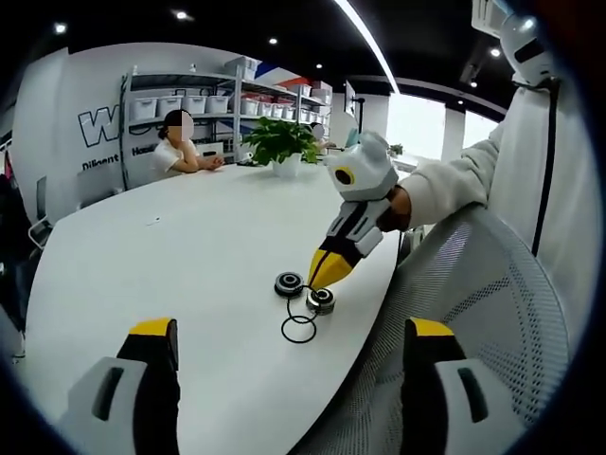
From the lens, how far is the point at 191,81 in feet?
5.791

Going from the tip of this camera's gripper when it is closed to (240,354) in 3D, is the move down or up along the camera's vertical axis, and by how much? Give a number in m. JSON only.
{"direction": "down", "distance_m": 0.084}

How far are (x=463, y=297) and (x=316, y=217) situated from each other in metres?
0.433

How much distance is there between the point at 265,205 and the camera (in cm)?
61.9

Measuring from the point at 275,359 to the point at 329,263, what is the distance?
12.8cm

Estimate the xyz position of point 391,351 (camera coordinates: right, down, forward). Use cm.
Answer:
(11.7, 15.1, 20.0)

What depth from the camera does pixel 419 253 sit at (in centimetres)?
32.1

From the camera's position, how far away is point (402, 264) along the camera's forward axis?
358 millimetres

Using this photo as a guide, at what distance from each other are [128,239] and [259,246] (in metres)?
0.369

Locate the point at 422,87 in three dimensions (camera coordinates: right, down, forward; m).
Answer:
(3.299, -3.823, 3.506)

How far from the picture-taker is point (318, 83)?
3862mm

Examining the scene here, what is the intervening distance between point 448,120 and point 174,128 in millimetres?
5975

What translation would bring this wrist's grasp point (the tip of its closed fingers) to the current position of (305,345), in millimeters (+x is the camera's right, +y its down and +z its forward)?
(4, 78, 98)

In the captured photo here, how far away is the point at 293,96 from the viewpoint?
3227 mm

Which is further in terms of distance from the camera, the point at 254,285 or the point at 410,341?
the point at 254,285

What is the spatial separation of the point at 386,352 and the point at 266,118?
99.7 cm

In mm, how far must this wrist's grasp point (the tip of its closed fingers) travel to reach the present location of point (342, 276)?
110

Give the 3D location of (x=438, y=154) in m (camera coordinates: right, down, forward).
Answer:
(3.779, -2.062, 4.139)

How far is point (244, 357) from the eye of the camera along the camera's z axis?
7.51 inches

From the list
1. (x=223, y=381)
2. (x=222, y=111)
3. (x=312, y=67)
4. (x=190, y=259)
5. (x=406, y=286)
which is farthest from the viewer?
(x=312, y=67)

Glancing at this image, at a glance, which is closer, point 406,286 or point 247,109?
point 406,286

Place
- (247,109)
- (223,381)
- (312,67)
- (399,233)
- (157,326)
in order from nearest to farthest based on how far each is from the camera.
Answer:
(157,326) → (223,381) → (399,233) → (247,109) → (312,67)

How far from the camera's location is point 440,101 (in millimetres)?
3505

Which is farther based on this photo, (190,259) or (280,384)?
(190,259)

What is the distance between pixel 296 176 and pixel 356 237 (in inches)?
33.35

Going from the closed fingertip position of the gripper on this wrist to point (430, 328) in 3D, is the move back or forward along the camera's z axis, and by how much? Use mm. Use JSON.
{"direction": "back", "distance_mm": 33}

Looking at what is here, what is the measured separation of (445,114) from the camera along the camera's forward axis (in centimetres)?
359.2
